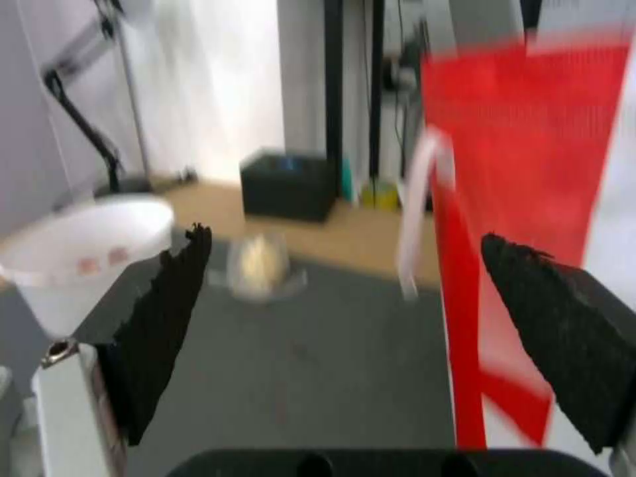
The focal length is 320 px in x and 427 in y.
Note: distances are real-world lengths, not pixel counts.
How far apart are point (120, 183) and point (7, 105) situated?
1.541 feet

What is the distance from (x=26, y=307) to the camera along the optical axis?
22.00 inches

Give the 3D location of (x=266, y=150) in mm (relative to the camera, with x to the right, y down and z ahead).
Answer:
(-141, -179, 854)

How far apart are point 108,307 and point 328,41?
34.63 inches

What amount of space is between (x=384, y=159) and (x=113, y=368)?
1903 millimetres

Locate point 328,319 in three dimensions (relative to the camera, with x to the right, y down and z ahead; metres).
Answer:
(0.014, 0.095, 0.509)

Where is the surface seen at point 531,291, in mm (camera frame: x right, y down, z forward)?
(65, 12, 98)

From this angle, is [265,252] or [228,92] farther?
[228,92]

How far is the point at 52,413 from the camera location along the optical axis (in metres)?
0.060

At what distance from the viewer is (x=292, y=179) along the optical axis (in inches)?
28.16

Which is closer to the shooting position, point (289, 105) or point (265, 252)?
point (265, 252)

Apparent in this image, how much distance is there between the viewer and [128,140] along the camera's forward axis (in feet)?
3.403

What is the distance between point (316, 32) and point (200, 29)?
1.103 feet

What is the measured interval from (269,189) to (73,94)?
798mm

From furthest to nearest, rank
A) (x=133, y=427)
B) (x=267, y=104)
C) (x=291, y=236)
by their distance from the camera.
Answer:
(x=267, y=104) > (x=291, y=236) > (x=133, y=427)

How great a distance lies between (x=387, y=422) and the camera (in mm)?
375

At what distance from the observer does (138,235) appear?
615 mm

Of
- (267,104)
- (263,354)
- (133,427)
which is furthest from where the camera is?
(267,104)

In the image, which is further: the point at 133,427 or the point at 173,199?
the point at 173,199

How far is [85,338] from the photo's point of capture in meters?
0.073

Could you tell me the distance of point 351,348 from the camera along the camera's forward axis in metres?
0.462

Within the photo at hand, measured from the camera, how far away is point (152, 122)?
103.3 centimetres

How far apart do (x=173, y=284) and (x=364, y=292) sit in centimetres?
47.9
